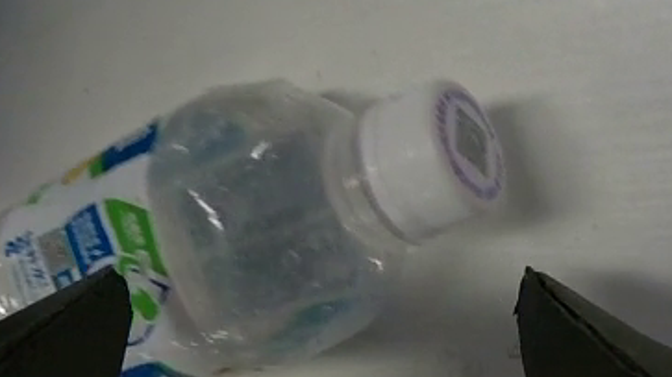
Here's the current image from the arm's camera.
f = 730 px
- Distance of the label at x=84, y=224 from the gripper fingertips?
- about 6.2 centimeters
- Distance of the bottle at x=256, y=217 from the gripper fingertips?
- about 2.2 centimeters
